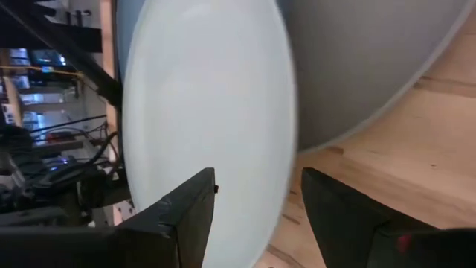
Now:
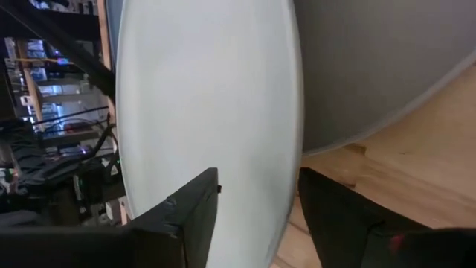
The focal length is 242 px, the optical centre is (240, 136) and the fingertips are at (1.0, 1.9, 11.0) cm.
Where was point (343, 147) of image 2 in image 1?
[324, 149]
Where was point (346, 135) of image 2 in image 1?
[328, 137]
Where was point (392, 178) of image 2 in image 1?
[364, 173]
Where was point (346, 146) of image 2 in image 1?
[326, 148]
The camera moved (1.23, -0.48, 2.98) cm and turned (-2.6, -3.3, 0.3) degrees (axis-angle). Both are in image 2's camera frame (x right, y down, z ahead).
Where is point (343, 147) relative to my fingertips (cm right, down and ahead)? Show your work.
Same point in image 1: (324, 149)
Lens distortion: small
With the camera's turn undone = (324, 149) rotated by (2.6, 3.3, -0.3) degrees = (340, 138)
Disparity in y = 138 - 147 = -9 px, too small to triangulate
Estimated depth ≈ 13.5 cm
Right of the camera = (x - centre x) × depth / focal length = (343 - 240) × 13.5 / 242 = 5.7 cm
Down from the camera = (y - centre y) × depth / focal length = (147 - 136) × 13.5 / 242 = 0.6 cm
Offset = (right, down, depth) - fingertips = (5.7, 0.6, 13.5) - (1.0, 1.9, 11.0) = (4.7, -1.3, 2.5) cm
Is that point where the fingertips would close? no
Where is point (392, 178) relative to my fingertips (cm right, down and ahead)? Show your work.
Same point in image 1: (364, 173)
Lens distortion: small
With the camera's turn undone = (364, 173) rotated by (2.6, 3.3, -0.3) degrees = (382, 162)
Disparity in y = 162 - 178 = -16 px
Pixels from centre = 162 - 136 = 26 px
Depth = (focal length × move down - pixels from centre × move ahead) / disparity = (242 × (-0.48) - 26 × 2.98) / (-16) = (-116.16 - 77.48) / (-16) = -193.64 / (-16) = 12.1 cm
Right of the camera = (x - centre x) × depth / focal length = (392 - 240) × 12.1 / 242 = 7.6 cm
Down from the camera = (y - centre y) × depth / focal length = (178 - 136) × 12.1 / 242 = 2.1 cm
Offset = (right, down, depth) - fingertips = (7.6, 2.1, 12.1) - (1.0, 1.9, 11.0) = (6.6, 0.2, 1.1) cm
Is that point where the fingertips would close? no
